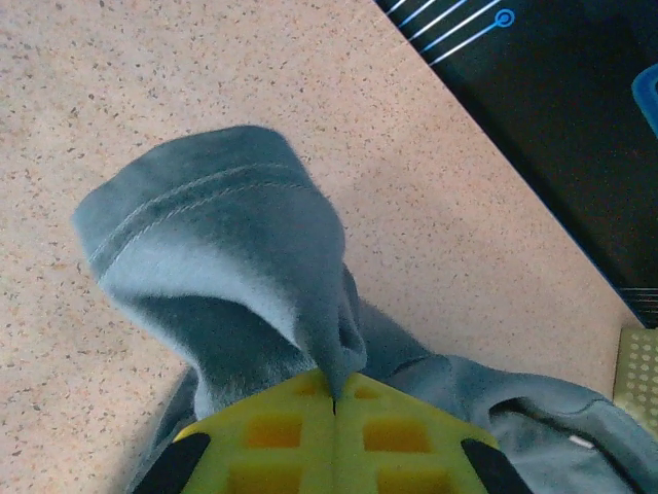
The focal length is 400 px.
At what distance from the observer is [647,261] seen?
569mm

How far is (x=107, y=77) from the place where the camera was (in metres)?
0.271

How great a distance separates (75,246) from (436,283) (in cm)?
32.5

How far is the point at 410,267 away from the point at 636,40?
10.89 inches

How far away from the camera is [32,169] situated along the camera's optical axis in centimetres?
24.5

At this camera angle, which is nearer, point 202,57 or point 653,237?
point 202,57

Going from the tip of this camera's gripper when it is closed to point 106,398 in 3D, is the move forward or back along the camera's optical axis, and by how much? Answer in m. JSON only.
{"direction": "forward", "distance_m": 0.165}

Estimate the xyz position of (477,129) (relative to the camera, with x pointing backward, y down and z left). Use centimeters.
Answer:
(-47.5, -14.0, -17.7)

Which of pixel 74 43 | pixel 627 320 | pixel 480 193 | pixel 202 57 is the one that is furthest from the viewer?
pixel 627 320

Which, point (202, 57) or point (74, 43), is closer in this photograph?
point (74, 43)

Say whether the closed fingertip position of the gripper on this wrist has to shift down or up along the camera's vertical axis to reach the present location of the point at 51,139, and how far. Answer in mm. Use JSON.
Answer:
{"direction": "up", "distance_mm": 102}

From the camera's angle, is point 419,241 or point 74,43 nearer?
point 74,43

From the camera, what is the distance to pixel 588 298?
585mm

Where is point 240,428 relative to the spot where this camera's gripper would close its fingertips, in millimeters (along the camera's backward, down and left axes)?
(26, -4, 16)

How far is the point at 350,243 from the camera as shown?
0.367m

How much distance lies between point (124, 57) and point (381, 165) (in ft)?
0.764

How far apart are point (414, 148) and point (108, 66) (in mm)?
283

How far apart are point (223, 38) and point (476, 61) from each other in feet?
0.871

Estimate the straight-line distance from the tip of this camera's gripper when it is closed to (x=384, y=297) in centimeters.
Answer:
29.6

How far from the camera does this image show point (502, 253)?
0.484 meters

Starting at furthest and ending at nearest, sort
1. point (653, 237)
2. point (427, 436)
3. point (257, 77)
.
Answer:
point (653, 237) > point (257, 77) > point (427, 436)

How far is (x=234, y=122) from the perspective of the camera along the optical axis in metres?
0.317

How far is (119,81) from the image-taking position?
0.275 m

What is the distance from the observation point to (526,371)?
49.6 cm

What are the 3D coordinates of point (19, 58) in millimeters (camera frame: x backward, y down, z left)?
(-246, -117, 192)

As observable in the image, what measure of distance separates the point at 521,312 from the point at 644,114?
248 millimetres

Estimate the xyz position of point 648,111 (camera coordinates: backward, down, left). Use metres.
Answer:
(-0.388, -0.132, -0.313)
